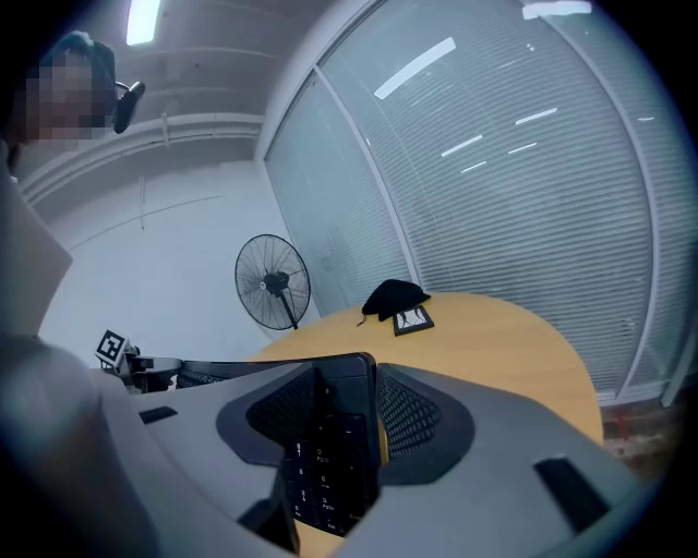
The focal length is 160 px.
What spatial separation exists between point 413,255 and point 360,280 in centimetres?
40.7

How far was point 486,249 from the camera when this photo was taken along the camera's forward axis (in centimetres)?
51.7

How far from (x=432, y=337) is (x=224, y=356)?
1597mm

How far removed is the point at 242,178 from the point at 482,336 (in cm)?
220.8

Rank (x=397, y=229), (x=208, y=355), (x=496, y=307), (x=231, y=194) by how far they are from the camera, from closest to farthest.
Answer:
(x=496, y=307)
(x=397, y=229)
(x=208, y=355)
(x=231, y=194)

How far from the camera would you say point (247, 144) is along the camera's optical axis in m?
1.47

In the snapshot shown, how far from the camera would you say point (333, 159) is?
85.5 centimetres

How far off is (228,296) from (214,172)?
131.7cm

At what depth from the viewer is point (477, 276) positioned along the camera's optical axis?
577 millimetres

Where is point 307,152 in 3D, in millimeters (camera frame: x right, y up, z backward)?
(-291, 917, -967)

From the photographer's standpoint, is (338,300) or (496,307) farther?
(338,300)

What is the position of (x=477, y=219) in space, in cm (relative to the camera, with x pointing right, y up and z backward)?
(48.3, 23.6, -50.7)

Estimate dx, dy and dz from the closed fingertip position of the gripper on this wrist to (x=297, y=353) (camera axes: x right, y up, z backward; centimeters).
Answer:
(-17.9, -20.6, -45.1)

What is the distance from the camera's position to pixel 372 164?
0.71 meters

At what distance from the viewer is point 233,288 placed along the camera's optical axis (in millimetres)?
1297

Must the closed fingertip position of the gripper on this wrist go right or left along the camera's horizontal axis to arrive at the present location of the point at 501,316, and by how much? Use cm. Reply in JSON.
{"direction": "right", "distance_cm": 36.7}

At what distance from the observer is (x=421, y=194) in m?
0.62

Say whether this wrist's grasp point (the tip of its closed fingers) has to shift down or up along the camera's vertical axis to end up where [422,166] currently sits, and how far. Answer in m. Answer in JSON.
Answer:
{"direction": "up", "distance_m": 0.533}

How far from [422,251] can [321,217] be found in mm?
737

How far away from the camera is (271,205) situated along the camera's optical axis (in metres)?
1.54

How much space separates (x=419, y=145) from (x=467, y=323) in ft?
2.26

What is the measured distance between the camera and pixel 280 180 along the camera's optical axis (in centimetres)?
130.0

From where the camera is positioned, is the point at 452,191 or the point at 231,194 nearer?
the point at 452,191

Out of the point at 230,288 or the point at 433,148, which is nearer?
the point at 433,148

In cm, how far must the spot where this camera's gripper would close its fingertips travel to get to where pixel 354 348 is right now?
38.3

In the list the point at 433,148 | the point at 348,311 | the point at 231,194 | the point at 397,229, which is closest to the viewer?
the point at 433,148

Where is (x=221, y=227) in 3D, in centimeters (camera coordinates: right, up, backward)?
(-117.9, 51.4, -127.8)
